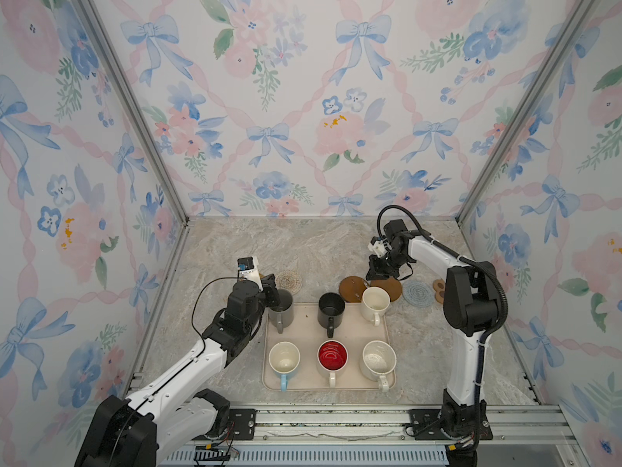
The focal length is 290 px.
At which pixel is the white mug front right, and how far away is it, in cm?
(378, 358), 85.3 cm
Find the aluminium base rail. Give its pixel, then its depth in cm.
(297, 436), 74.4 cm
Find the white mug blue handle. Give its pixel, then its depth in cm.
(284, 358), 84.4 cm
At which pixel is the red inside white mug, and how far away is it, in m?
(332, 355), 0.854 m
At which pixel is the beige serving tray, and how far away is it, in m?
(355, 331), 0.918 m
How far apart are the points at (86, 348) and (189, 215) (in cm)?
67.4
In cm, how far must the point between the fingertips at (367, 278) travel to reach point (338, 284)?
10.2
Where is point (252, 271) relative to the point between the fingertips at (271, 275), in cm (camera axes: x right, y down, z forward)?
-3.6, -2.0, -10.8
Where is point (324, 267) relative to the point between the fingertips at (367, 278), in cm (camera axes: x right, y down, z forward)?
-14.4, -3.3, 7.3
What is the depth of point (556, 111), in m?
0.801
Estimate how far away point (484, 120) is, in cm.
93.5
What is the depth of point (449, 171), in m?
1.091
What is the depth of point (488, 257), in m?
1.092
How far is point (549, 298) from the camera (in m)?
0.818
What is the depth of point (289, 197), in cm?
118.8
